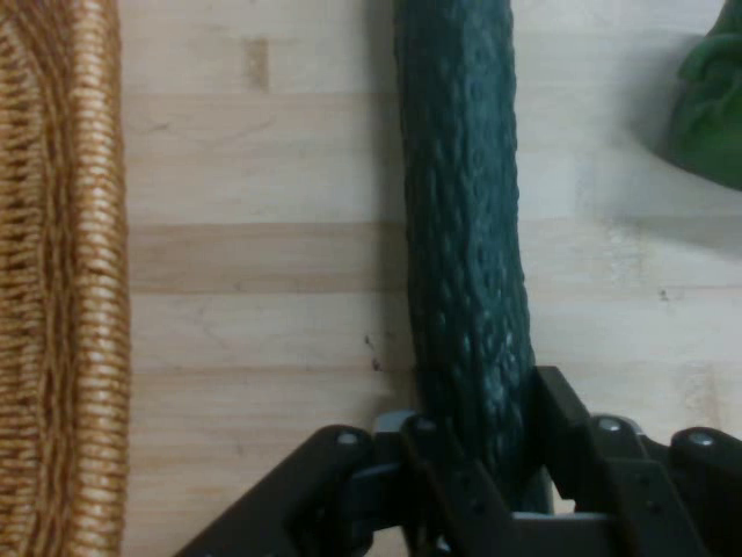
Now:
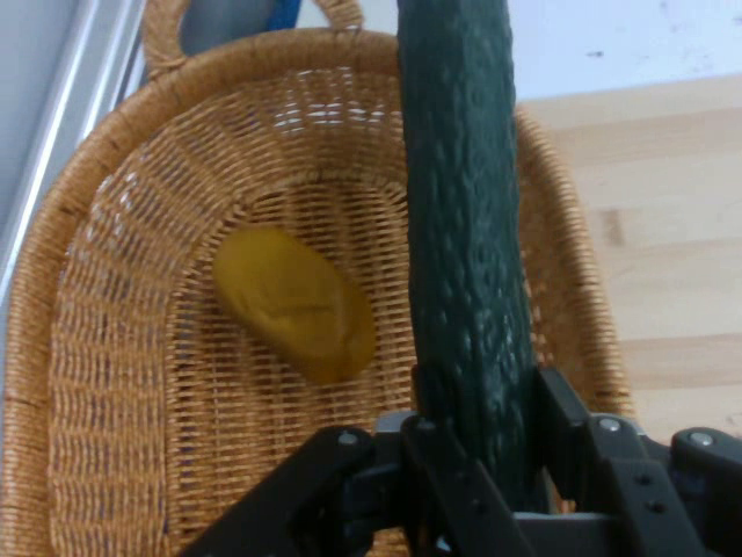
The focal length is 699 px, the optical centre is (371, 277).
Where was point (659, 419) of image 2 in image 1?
[271, 334]
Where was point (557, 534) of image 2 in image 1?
on the gripper
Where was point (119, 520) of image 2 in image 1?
out of view
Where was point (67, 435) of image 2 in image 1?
out of view
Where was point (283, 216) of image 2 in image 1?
out of view
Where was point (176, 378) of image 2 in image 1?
out of view
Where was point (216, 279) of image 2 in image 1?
out of view
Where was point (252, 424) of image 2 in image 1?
out of view
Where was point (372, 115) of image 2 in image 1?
out of view
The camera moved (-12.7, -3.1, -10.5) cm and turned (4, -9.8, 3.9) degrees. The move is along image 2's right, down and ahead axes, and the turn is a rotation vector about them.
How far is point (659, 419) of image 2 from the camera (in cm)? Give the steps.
Match in image 1: (271, 334)
Lens distortion: small
Without the rotation = (271, 334) rotated by (-4, 9.8, -3.9) degrees = (397, 385)
Disparity in x = 397 - 659 = -262 px
Pixels from centre = 397 - 371 = 26 px
Depth = (focal length * move right - pixels from centre * move ahead) / disparity = (699 * (-12.7) - 26 * (-10.5)) / (-262) = (-8877.3 - (-273)) / (-262) = -8604.3 / (-262) = 32.8 cm
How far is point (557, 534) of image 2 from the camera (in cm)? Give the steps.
Match in image 1: it moves with the camera, so can't triangulate
Depth by eye ≈ 10.5 cm
